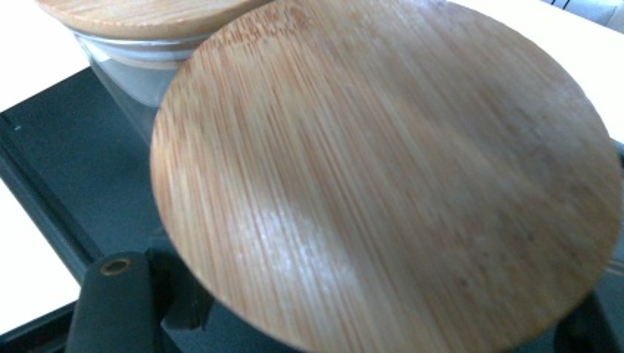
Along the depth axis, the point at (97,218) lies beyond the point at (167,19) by 6.8 centimetres.
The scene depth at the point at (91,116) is 15.9 centimetres.
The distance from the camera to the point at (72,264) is 11.4 centimetres.
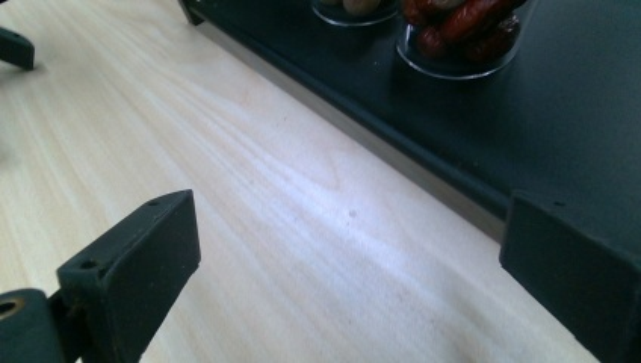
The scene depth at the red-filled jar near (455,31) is 15.0 centimetres.
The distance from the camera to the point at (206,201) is 15.9 centimetres.
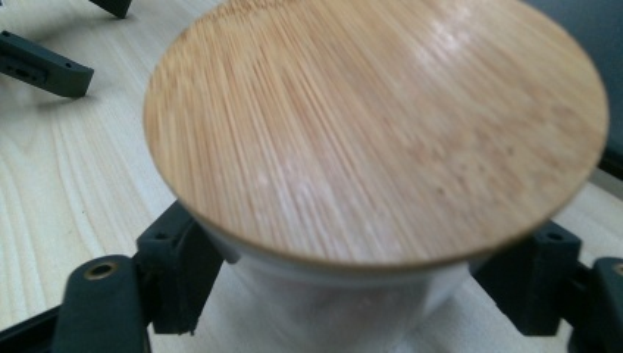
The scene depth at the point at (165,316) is 6.7 centimetres.
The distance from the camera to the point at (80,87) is 18.2 centimetres.
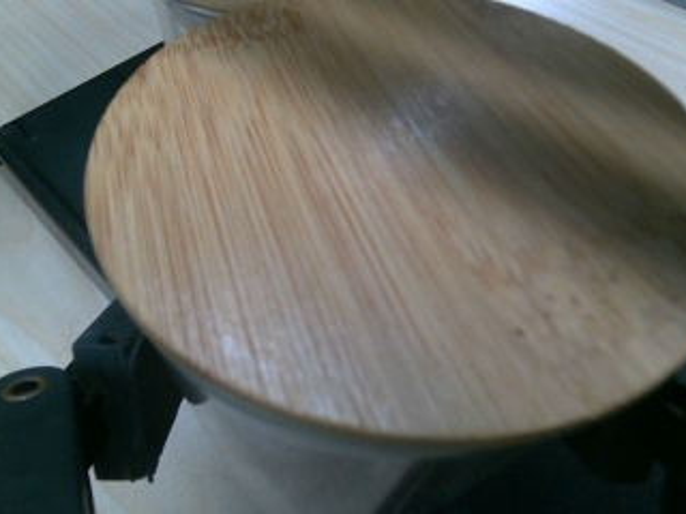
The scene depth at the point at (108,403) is 7.0 centimetres.
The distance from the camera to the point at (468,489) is 12.5 centimetres.
